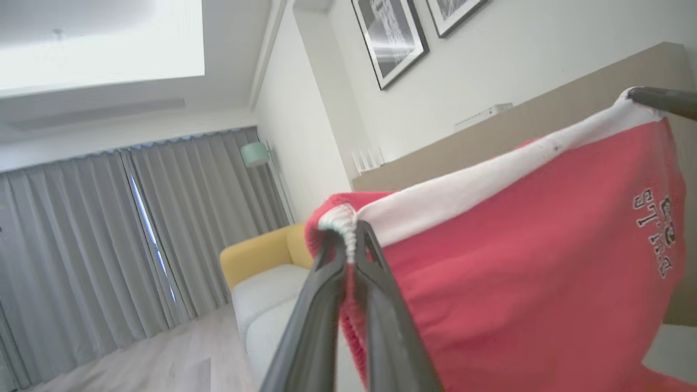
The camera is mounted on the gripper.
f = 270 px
Between pixel column 468, row 115 and pixel column 88, row 120, the one closer to the camera is pixel column 468, row 115.
distance from pixel column 358, row 102 to pixel column 468, row 115 is roughly 3.0 feet
Pixel column 380, row 72 lies at a distance from pixel column 233, row 117 of about 8.2 feet.
Comparing how far pixel column 358, row 102 and pixel column 185, row 277 are from the camera, the farther is pixel column 185, row 277.
The camera sees pixel column 179, row 362 at a depth of 6.2 feet.
The scene depth at pixel column 233, row 117 is 11.3 feet.
The range from the camera to pixel column 380, row 72 is 5.4 feet.
